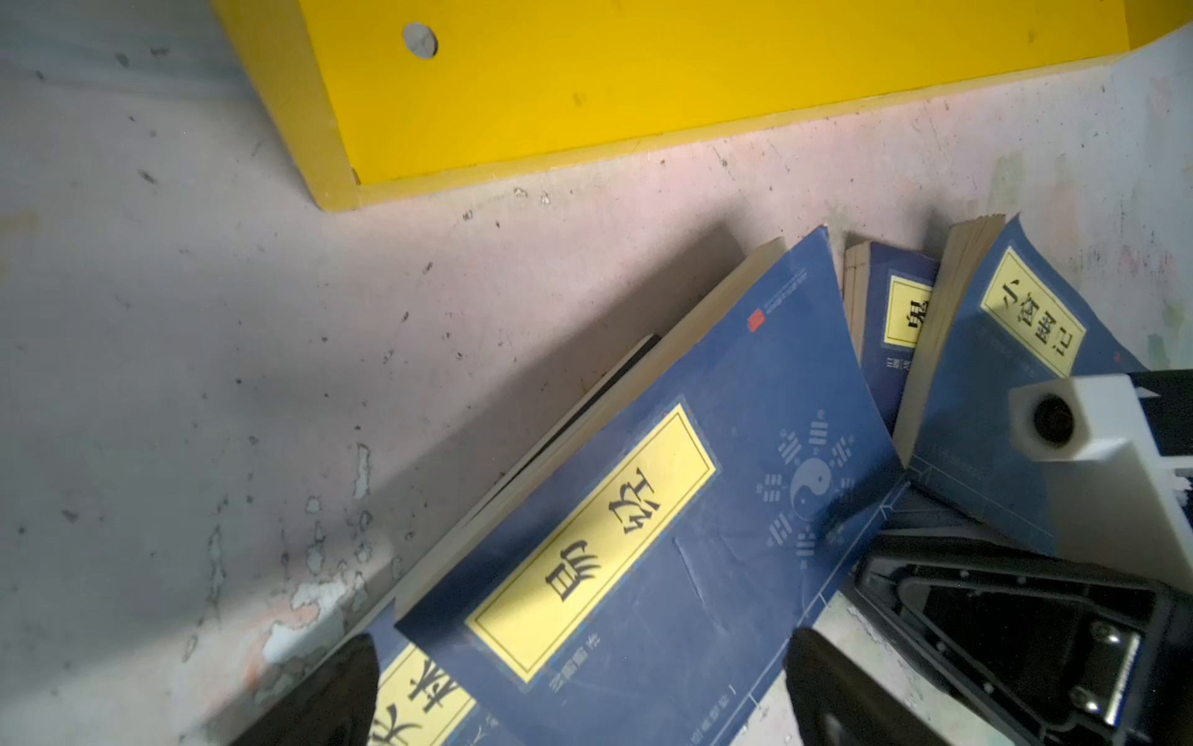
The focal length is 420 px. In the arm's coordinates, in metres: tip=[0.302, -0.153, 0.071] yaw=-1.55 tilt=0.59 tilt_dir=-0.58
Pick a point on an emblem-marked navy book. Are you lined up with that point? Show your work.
Emblem-marked navy book: pixel (611, 620)
Spot straight below the gripper: (539, 596)
Gap right in the image ≈ 0.025 m
Gap up in the image ≈ -0.012 m
Image right, in the arm's axes = (cos(yaw), sin(yaw)) = (cos(-1.55), sin(-1.55)) = (0.021, -1.000)
Image up, in the arm's axes = (-sin(yaw), cos(yaw)) = (1.000, 0.021)
Move = gap right * image right + gap up * image up = 0.025 * (0.021, -1.000) + (-0.012) * (1.000, 0.021) = (-0.011, -0.025) m
New position = tip + move = (0.302, -0.153) + (-0.011, -0.025) = (0.291, -0.178) m
Length of the move = sqrt((-0.011)^2 + (-0.025)^2) = 0.027 m
Lined up (within 0.02 m)? 0.027 >= 0.02, so no
